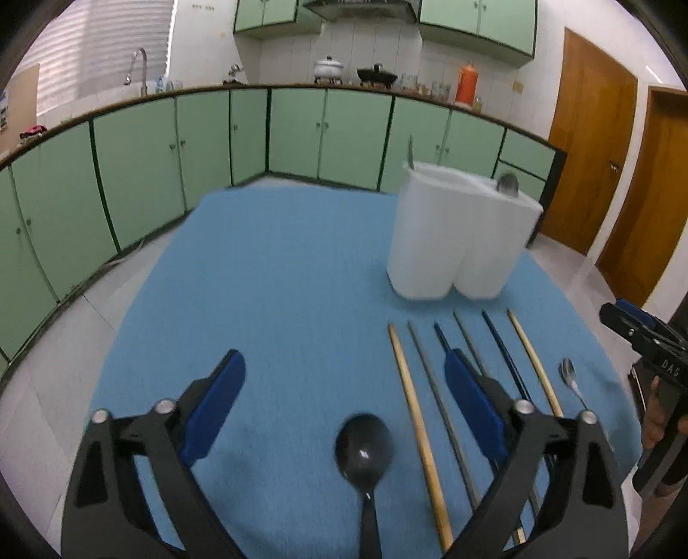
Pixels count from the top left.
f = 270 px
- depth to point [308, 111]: 1.598 m
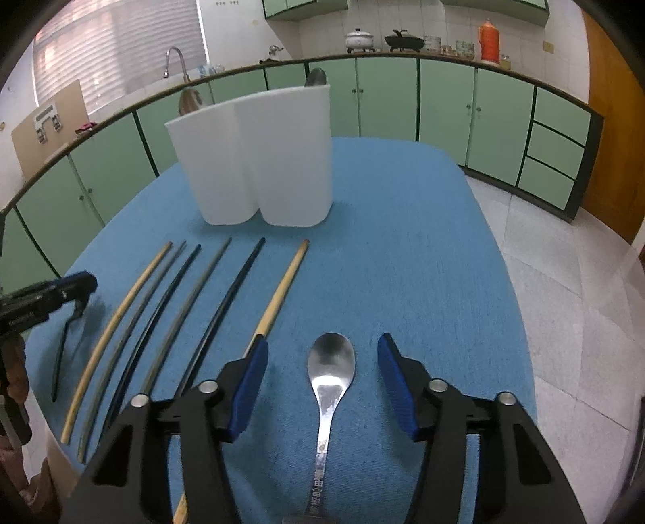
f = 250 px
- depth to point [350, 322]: 0.153 m
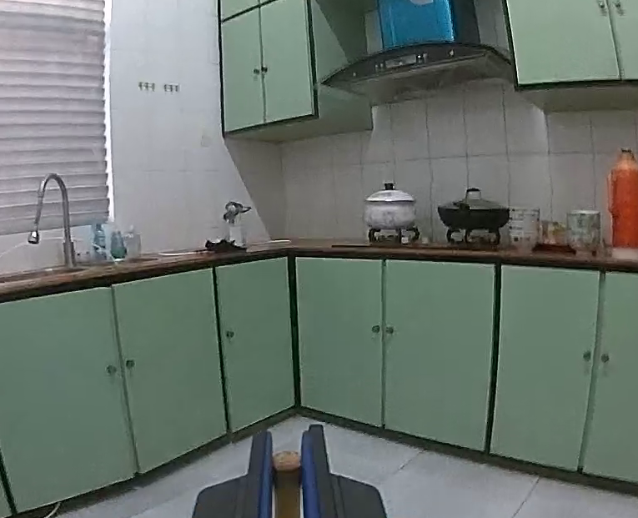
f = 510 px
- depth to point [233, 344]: 2.029 m
